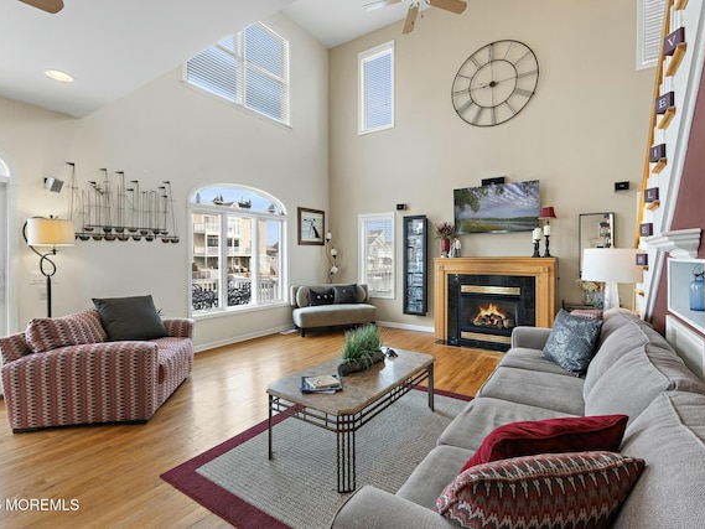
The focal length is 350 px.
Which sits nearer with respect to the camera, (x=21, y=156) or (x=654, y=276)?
(x=654, y=276)

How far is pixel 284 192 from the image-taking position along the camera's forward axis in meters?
6.24

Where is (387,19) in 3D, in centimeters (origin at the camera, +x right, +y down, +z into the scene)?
(63, -441, 630)

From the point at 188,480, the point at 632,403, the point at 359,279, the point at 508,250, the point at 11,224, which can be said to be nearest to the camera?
the point at 632,403

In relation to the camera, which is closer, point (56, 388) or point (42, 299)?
point (56, 388)

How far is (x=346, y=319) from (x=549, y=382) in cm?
391

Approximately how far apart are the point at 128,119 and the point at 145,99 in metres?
0.36

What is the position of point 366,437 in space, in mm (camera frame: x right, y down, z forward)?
(98, 1230, 2491)

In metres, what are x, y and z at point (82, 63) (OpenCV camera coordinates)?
(-2.08, -1.55, 2.70)

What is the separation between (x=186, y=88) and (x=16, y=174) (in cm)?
227

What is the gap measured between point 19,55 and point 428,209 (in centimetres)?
519

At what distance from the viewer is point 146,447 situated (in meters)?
2.40

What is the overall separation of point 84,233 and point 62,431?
2.12 meters

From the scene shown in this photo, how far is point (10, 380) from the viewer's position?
2567mm

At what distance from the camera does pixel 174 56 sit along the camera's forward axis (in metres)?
2.69

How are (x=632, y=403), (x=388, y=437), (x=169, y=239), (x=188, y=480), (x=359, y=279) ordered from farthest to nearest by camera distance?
(x=359, y=279) → (x=169, y=239) → (x=388, y=437) → (x=188, y=480) → (x=632, y=403)

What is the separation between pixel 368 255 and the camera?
269 inches

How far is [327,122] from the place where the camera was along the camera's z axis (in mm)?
7229

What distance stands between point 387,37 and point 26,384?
23.3 feet

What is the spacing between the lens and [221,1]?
85.2 inches

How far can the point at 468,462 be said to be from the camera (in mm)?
1089

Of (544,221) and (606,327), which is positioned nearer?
(606,327)

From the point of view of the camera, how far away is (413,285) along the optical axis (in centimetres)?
620
